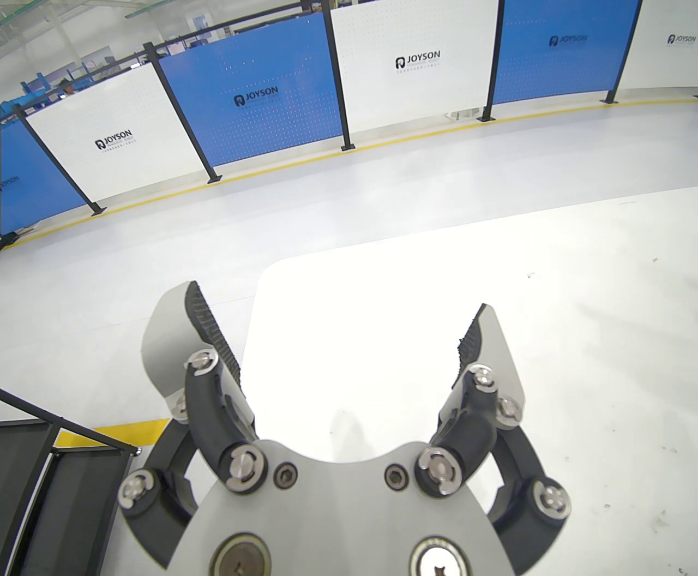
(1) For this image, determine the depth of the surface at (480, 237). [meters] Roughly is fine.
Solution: ~0.41 m
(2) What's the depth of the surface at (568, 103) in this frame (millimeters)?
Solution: ~2541 mm
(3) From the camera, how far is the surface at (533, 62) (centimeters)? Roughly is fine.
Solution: ~220 cm
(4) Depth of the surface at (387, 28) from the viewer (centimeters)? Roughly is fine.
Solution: ~198 cm
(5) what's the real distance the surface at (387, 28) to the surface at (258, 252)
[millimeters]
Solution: ~2116 mm
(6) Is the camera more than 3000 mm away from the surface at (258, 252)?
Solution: no
